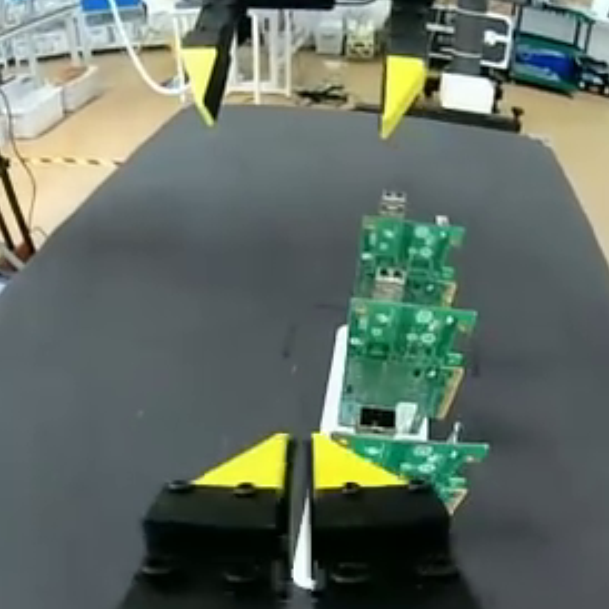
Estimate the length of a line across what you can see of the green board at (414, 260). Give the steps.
Physical span: about 6.1 cm
Edge pixels: (358, 254), (449, 265)
Apparent span = sqrt((449 - 358)^2 + (265 - 254)^2) = 92 px
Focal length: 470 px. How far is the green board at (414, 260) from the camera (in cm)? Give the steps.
Depth = focal length * physical span / apparent span = 470 * 6.1 / 92 = 31.2 cm
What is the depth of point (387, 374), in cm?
26.6
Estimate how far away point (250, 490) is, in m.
0.079
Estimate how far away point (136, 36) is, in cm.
411.1
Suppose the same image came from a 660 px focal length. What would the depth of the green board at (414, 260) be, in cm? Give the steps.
Depth = focal length * physical span / apparent span = 660 * 6.1 / 92 = 43.8 cm
